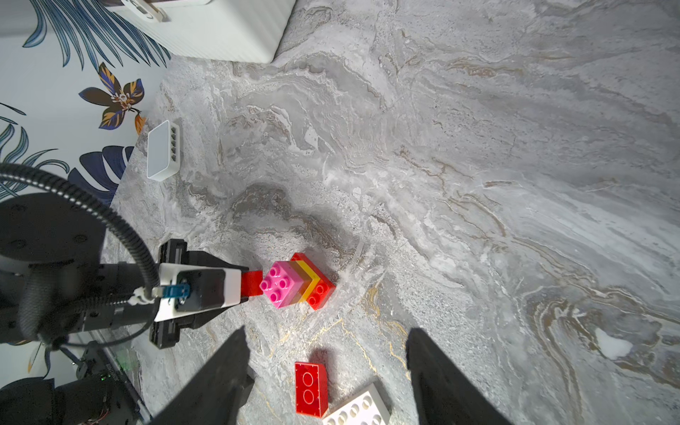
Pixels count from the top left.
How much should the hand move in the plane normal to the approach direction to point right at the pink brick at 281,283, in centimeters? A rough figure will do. 5 cm to the left, 8 cm down
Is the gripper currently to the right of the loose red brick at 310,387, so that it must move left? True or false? True
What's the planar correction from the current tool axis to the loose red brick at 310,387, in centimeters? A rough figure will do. 2 cm to the left, 20 cm down
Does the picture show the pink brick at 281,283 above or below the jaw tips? Above
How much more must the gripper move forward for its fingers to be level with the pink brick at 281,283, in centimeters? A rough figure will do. ~12 cm
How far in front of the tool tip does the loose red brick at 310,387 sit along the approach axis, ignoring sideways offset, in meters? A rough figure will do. ~0.09 m
